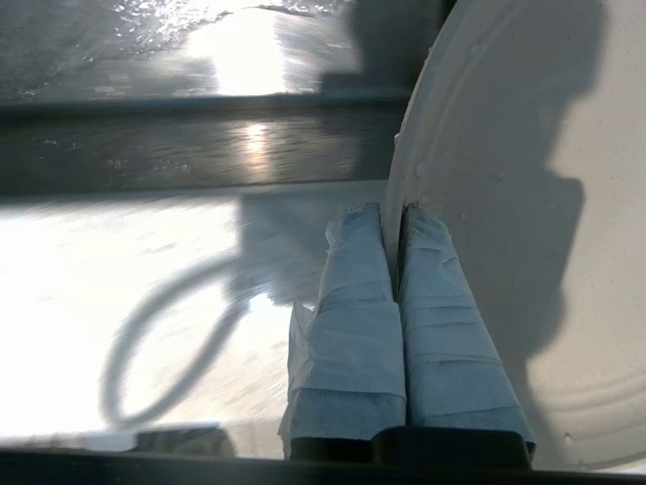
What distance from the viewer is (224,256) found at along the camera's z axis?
0.169m

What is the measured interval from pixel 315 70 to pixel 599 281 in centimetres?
15.1

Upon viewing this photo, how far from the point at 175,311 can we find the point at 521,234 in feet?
0.457

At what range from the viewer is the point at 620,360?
0.181 meters

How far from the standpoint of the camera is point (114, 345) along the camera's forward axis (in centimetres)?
17.9

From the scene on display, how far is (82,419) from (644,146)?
256 mm

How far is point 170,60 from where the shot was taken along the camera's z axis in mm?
186

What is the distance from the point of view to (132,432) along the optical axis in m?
0.193

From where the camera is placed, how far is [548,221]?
16.8cm

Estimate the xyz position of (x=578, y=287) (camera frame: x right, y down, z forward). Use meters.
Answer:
(0.108, 0.019, 0.178)

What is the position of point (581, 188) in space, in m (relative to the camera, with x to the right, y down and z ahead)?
(0.102, -0.021, 0.166)

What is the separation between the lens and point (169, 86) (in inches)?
7.45

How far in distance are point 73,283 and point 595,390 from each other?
0.715ft

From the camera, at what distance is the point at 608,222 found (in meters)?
0.171

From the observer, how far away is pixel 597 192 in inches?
6.56

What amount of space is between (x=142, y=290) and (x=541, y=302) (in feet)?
0.530

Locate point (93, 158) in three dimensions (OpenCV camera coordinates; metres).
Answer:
(-0.101, -0.037, 0.196)
